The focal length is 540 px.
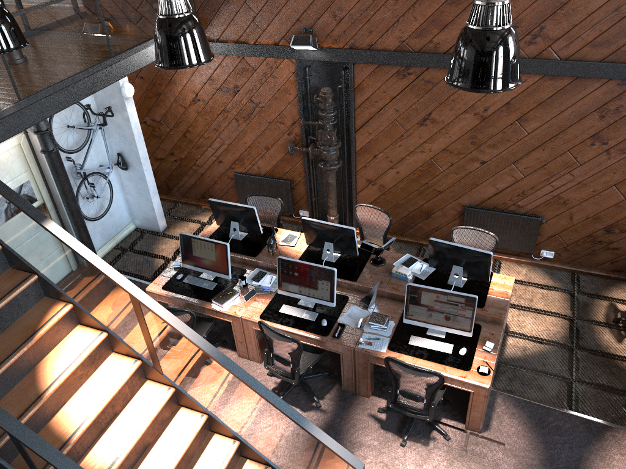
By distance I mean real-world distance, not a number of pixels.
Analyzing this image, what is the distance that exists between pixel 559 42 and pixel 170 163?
6.25 m

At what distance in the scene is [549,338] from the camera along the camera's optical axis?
6.57 metres

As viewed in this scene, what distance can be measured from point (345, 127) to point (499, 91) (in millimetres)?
4663

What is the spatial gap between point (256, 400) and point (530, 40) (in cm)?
497

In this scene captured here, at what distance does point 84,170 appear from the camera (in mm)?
7709

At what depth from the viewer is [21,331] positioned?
3.97m

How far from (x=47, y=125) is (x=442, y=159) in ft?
16.8

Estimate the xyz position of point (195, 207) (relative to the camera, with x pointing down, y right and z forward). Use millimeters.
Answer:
(-481, -2082, 9593)

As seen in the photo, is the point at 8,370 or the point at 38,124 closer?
the point at 8,370

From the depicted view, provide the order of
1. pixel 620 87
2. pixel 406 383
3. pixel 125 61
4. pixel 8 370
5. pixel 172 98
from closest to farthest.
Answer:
pixel 8 370, pixel 406 383, pixel 620 87, pixel 125 61, pixel 172 98

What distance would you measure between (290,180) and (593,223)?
14.2 ft

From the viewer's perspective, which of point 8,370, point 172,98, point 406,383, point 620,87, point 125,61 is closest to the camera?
point 8,370

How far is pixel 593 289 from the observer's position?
284 inches

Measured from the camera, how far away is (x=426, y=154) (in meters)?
7.43

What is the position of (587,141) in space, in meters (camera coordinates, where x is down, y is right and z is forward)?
(-1.12, 3.31, 6.52)

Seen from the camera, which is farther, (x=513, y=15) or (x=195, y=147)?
(x=195, y=147)

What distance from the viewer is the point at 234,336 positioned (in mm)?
6420

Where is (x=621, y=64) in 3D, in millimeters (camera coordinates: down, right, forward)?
(-1850, 3352, 5892)

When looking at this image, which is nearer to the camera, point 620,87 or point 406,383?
point 406,383

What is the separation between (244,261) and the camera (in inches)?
272

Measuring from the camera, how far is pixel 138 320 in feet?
13.1

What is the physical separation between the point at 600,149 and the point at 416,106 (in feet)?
7.45

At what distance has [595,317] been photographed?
680 cm
